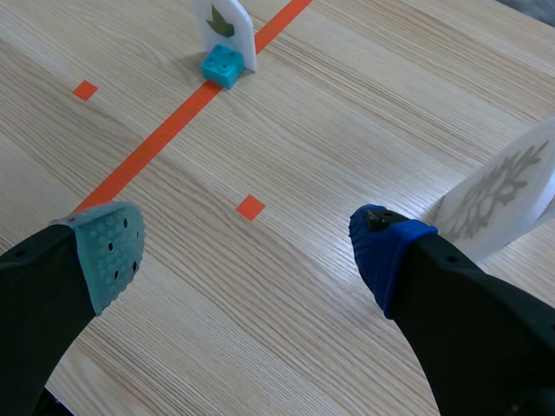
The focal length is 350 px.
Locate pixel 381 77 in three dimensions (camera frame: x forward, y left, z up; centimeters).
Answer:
(38.9, -11.5, 14.5)

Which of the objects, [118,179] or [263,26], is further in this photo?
[263,26]

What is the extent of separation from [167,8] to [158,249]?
0.955ft

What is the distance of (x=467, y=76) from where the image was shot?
0.394 meters

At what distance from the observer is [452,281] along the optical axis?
8.2cm

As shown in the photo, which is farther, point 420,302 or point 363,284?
point 363,284

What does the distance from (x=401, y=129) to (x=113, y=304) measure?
318 millimetres

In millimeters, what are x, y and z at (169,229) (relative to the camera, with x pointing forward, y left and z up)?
(316, 97, -19)

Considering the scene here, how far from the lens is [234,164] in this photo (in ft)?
1.123

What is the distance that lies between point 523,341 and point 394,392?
0.250 metres

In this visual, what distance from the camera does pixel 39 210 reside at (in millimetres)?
315

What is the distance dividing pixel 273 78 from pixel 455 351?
0.350m

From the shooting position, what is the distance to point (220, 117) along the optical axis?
0.361 metres

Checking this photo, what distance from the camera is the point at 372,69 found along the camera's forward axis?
0.392 meters

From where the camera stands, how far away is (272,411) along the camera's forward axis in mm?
268

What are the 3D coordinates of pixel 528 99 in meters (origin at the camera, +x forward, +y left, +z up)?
(0.385, -0.279, 0.121)

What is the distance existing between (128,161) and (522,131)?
0.406 metres

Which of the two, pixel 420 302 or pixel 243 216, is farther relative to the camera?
pixel 243 216

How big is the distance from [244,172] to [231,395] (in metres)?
0.191

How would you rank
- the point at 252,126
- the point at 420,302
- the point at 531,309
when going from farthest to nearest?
the point at 252,126, the point at 420,302, the point at 531,309

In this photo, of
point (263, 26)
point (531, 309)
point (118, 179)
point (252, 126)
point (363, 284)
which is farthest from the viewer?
point (263, 26)

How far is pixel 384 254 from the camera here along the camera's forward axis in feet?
0.345

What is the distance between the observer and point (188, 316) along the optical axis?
0.951ft
